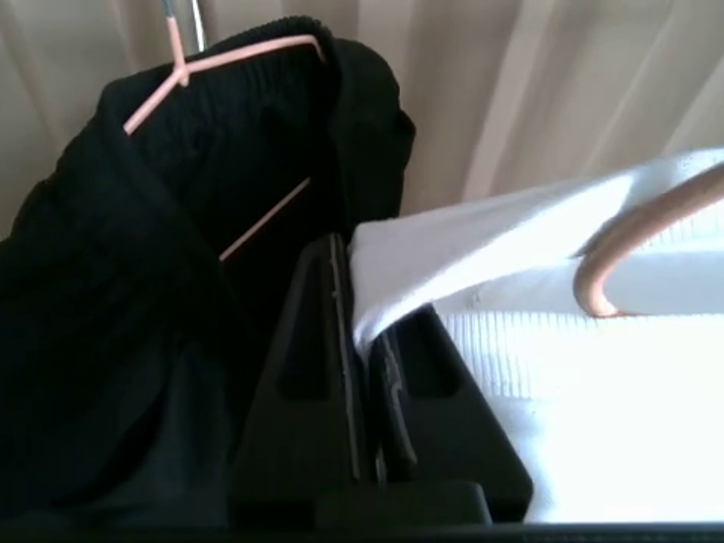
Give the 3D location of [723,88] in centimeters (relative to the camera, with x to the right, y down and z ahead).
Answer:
(59.1, -30.3, 86.8)

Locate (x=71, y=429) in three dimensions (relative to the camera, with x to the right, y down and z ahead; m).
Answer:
(-0.132, 0.072, 0.210)

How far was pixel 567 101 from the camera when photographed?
83.1 cm

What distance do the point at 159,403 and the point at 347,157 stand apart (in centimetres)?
19.8

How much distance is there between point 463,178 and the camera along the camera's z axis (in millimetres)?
888

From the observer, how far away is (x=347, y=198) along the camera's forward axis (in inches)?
13.54

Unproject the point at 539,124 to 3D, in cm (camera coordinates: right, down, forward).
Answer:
(29.2, -24.6, 85.0)

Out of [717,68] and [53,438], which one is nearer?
[53,438]

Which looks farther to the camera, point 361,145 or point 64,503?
point 361,145

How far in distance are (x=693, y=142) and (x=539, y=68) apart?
37.5cm

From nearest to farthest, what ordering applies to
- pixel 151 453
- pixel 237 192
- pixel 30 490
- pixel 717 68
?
pixel 30 490, pixel 151 453, pixel 237 192, pixel 717 68

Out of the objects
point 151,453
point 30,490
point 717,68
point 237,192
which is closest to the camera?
point 30,490

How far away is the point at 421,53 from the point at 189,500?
2.074ft

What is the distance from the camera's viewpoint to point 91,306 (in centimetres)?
21.5

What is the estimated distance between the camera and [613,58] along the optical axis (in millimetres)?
788

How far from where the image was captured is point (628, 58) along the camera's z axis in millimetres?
792

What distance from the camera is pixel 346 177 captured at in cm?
34.0

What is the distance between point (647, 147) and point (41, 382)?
101.2 cm

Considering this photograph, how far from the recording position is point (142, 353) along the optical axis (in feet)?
0.76

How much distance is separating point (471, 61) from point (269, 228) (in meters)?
0.52

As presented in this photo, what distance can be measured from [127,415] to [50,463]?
3.9 cm

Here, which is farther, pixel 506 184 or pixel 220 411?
pixel 506 184

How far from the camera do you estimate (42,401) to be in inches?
7.94
